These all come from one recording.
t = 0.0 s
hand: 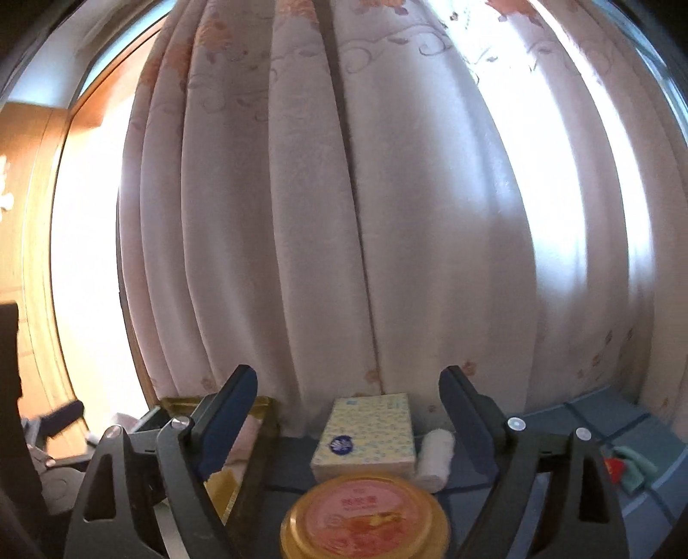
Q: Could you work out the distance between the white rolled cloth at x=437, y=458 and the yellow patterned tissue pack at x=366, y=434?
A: 3 inches or so.
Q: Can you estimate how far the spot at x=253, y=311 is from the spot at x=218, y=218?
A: Approximately 5 inches.
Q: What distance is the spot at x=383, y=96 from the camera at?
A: I'd estimate 9 inches.
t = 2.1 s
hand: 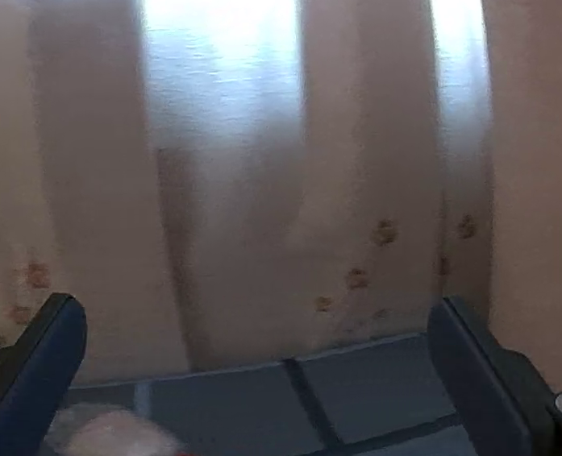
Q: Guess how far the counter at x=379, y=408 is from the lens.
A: Approximately 11 inches.
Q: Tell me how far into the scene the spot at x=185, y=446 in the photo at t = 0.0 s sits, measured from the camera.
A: Approximately 2 inches.
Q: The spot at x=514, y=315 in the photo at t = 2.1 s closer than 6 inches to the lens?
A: No.
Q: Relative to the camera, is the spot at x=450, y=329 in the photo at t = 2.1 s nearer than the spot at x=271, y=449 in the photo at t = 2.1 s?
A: Yes.
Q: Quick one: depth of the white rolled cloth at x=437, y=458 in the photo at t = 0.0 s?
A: 8 inches, roughly.
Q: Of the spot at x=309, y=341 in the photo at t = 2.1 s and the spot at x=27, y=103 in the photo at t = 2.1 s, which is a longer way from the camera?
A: That's the spot at x=309, y=341 in the photo at t = 2.1 s.
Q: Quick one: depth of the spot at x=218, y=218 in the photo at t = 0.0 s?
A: Its depth is about 11 inches.
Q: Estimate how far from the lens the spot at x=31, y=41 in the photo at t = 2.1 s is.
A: I'd say 9 inches.
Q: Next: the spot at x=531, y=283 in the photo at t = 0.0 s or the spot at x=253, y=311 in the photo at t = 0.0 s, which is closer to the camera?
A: The spot at x=531, y=283 in the photo at t = 0.0 s, it seems.
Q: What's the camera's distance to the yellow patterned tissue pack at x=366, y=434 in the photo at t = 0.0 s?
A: 9 inches.
